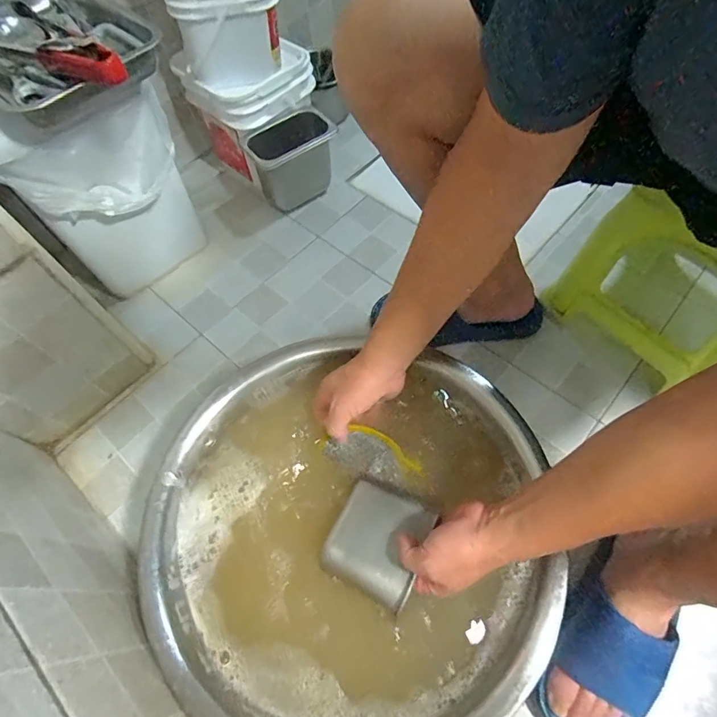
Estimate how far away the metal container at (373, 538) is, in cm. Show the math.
Edge pixels: (407, 493), (357, 588)
Actual size ≈ 12.0 cm
Apparent size = √((407 − 357)² + (588 − 493)²) = 107 px
Focal length ≈ 450 px
Depth = focal length × actual size / apparent size = 450 × 12.0 / 107 = 50.5 cm
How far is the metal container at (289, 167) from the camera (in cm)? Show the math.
Edge pixels: (255, 172), (335, 129)
Actual size ≈ 18.1 cm
Apparent size = √((335 − 255)² + (172 − 129)²) = 91 px
Depth = focal length × actual size / apparent size = 450 × 18.1 / 91 = 89.5 cm
